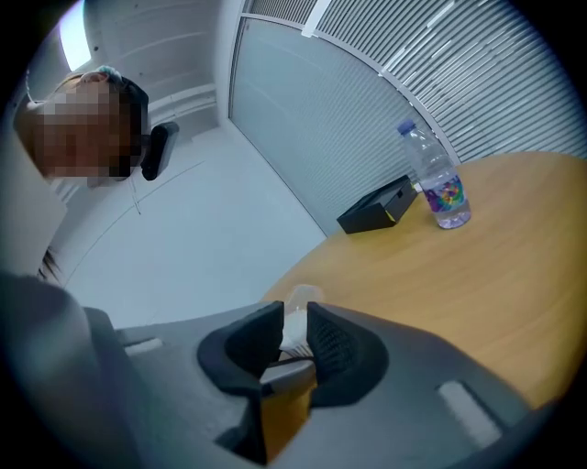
### Need depth of the point at (188, 243) from the camera. Roughly is fine. Don't use digits.
One thousand one hundred four millimetres

### Of the point at (184, 215) and the point at (304, 120), which is a longer way from the camera?
The point at (184, 215)

### In this picture, how far from the camera is the point at (404, 309)? Roughly is fine. Don't use digits.
One hundred thirty-eight millimetres

### What's the as-the-crow-flies distance from the point at (188, 243) to the point at (404, 309)? Roughly is fine. Don't use digits.
One thousand four hundred seventy-nine millimetres

### So how far away from us is the point at (351, 195) in this picture? Roughly is fine. Don't use digits.
Eight hundred forty-eight millimetres

### What's the camera's distance to the point at (382, 239)? Roughly is fine. Don't use digits.
Three hundred thirty-four millimetres

